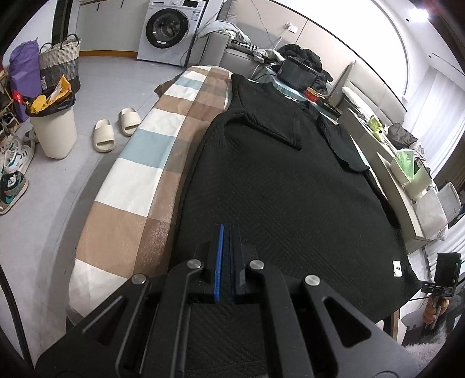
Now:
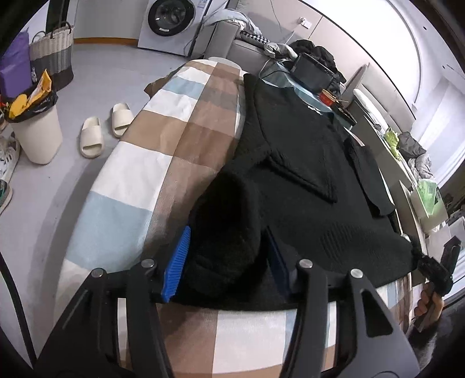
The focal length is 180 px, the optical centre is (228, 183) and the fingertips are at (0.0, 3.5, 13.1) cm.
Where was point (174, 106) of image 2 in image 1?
[183, 93]
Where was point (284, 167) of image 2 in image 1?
[257, 124]
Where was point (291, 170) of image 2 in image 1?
[262, 125]
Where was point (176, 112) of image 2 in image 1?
[185, 96]
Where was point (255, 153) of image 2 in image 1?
[235, 114]
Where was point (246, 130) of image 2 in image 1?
[231, 106]
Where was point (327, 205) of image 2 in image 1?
[292, 150]
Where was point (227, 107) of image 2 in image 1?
[219, 94]
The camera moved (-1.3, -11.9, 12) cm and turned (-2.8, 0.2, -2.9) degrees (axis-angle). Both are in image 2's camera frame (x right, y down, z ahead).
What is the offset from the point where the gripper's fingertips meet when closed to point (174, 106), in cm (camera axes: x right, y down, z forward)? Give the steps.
Same point in image 1: (183, 93)
Lens distortion: too large to triangulate
Depth by eye: about 24.7 cm
Right of the camera: about -8.2 cm
Down from the camera: about -11.6 cm
From the fingertips = (right, down, depth) - fingertips = (-8.2, -11.6, 24.7) - (0.0, 3.5, 13.1) = (-8.2, -15.1, 11.6) cm
Would the fingertips close on that exact spot? no
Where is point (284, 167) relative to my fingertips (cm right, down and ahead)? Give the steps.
Same point in image 1: (257, 124)
Lens distortion: too large to triangulate
Depth by eye: about 24.0 cm
Right of the camera: about 7.7 cm
Down from the camera: about -2.2 cm
From the fingertips = (right, down, depth) - fingertips = (7.7, -2.2, 24.0) - (0.0, 3.5, 13.1) = (7.7, -5.7, 10.9) cm
Would the fingertips close on that exact spot? no
